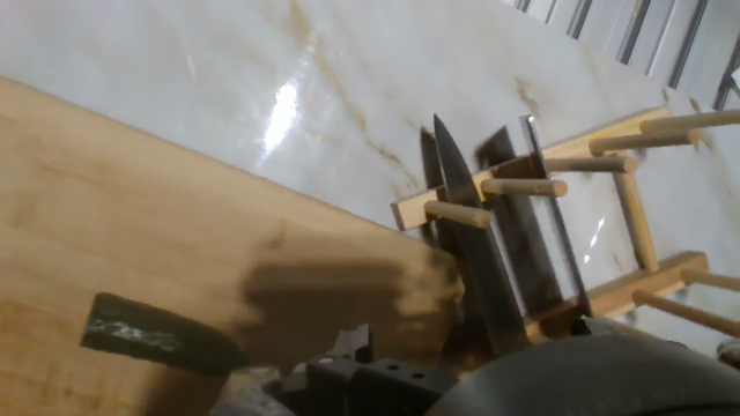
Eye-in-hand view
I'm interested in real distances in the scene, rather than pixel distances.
Question: How far off is point [125, 187] from point [243, 53]? Roughly is fine. Spell it out.
Answer: Four inches

Question: How much farther off is point [698, 200] than point [125, 187]? Roughly is fine. Spell it out.
Answer: Four inches

Question: Measure how far point [626, 83] and point [140, 105] are from each other. Roughly is fine. Spell it out.
Answer: Fourteen inches

Question: What's the camera depth reading for point [466, 361]? Roughly is fine. Spell it out.
Answer: Fourteen inches

Question: Tell me the distance from the camera to point [626, 83]. Roughly is fine. Spell it out.
Answer: Sixteen inches

Question: Give me the range from the camera to point [192, 69]. Roughly is fine. Spell it out.
Answer: Thirteen inches

